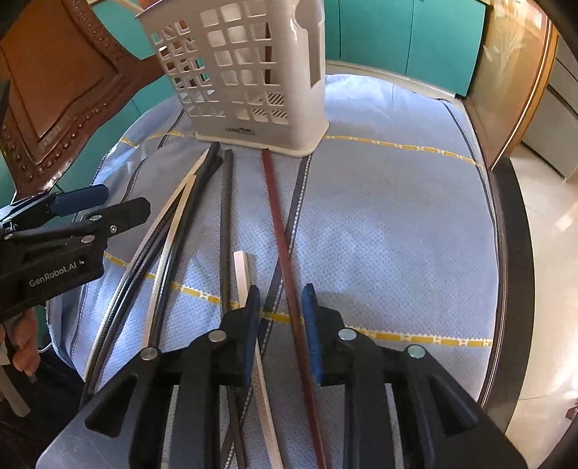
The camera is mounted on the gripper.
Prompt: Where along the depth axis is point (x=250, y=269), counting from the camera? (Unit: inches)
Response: Roughly 5.6 inches.

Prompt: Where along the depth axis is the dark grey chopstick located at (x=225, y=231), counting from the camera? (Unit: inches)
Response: Roughly 6.1 inches.

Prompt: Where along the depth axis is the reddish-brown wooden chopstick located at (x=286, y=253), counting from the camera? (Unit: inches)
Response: Roughly 5.6 inches.

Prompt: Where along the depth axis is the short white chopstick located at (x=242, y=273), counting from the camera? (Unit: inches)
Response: Roughly 5.4 inches.

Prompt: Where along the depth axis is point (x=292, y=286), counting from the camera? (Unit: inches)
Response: Roughly 5.2 inches.

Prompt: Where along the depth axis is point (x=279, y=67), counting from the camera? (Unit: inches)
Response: Roughly 4.5 inches.

